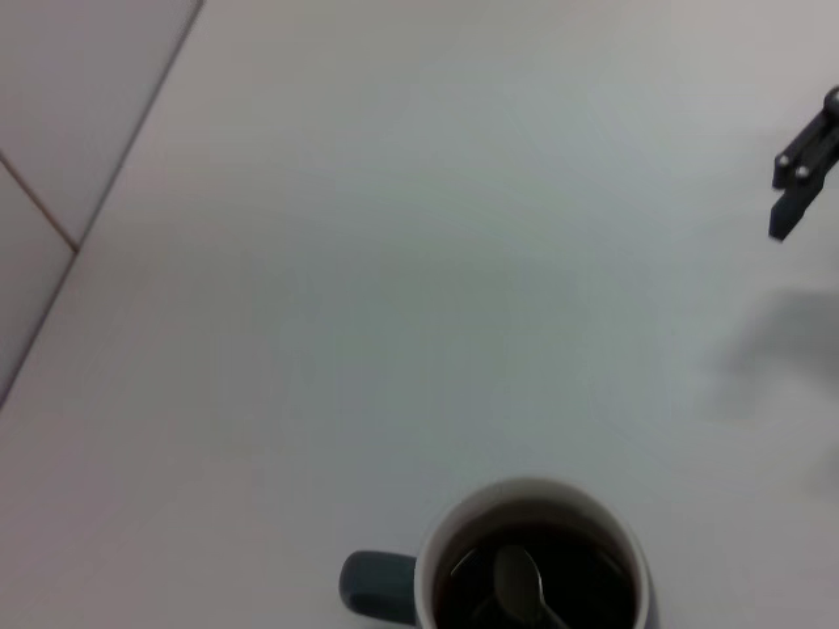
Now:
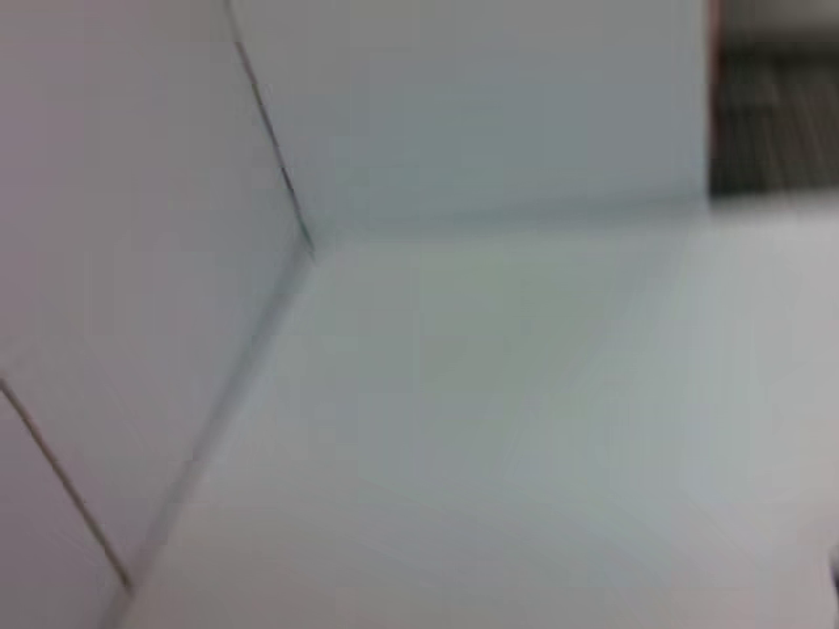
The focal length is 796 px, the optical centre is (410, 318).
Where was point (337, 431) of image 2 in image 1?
[282, 124]
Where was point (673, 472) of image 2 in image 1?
[620, 145]
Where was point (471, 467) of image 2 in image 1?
[421, 152]
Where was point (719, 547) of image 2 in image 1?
[660, 209]
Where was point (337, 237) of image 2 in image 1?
out of view
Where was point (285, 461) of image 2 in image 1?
[230, 155]
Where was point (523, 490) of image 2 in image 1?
[474, 170]
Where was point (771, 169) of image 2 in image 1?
out of view
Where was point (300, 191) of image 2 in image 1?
out of view
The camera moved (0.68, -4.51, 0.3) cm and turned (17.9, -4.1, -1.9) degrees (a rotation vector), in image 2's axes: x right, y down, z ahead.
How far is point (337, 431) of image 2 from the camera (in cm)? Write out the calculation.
Same point in image 1: (282, 124)
Lens distortion: small
Without the rotation = (282, 124) rotated by (-17.9, 4.1, 1.9) degrees = (345, 374)
Disparity in y = 374 - 431 = -57 px
Pixels from centre = 374 - 318 = 56 px
Depth = (focal length * move down - pixels from centre * move ahead) / disparity = (796 * (-4.51) - 56 * 0.3) / (-57) = (-3589.96 - 16.8) / (-57) = -3606.76 / (-57) = 63.3 cm
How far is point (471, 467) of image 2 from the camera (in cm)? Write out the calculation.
Same point in image 1: (421, 152)
Lens distortion: small
Without the rotation = (421, 152) rotated by (-17.9, 4.1, 1.9) degrees = (479, 405)
Disparity in y = 405 - 467 = -62 px
Pixels from centre = 405 - 318 = 87 px
Depth = (focal length * move down - pixels from centre * move ahead) / disparity = (796 * (-4.51) - 87 * 0.3) / (-62) = (-3589.96 - 26.1) / (-62) = -3616.06 / (-62) = 58.3 cm
